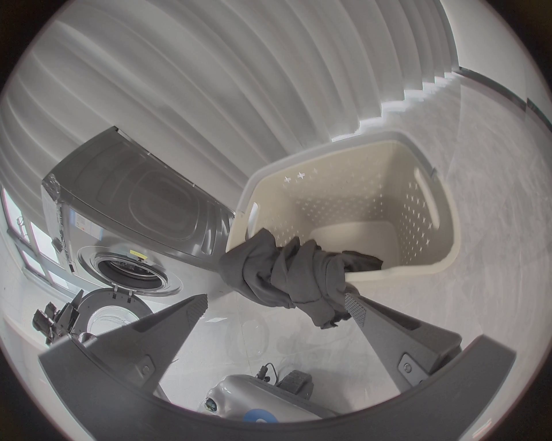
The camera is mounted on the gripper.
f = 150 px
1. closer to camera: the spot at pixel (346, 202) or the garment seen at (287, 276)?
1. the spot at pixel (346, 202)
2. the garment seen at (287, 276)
2. the garment seen at (287, 276)
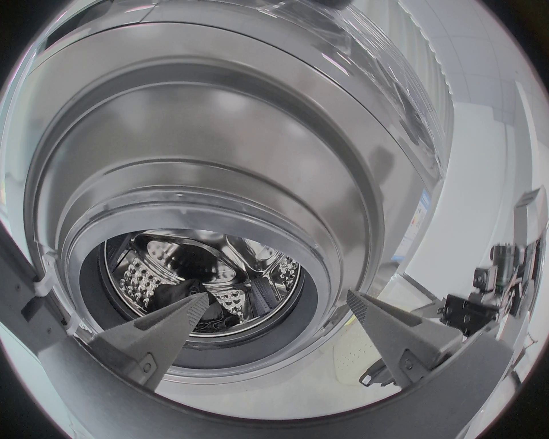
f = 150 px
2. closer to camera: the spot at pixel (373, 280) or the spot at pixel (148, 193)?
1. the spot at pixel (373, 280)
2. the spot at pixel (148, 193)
2. the spot at pixel (148, 193)
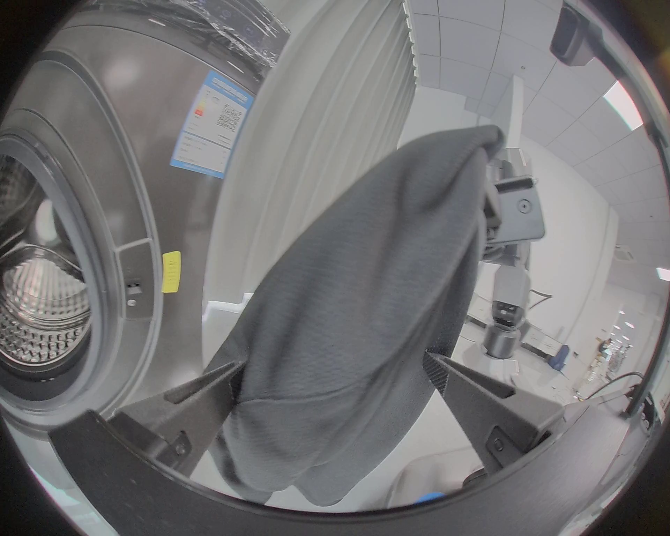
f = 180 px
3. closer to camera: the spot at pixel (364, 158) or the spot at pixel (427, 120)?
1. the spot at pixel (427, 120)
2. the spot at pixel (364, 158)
2. the spot at pixel (364, 158)
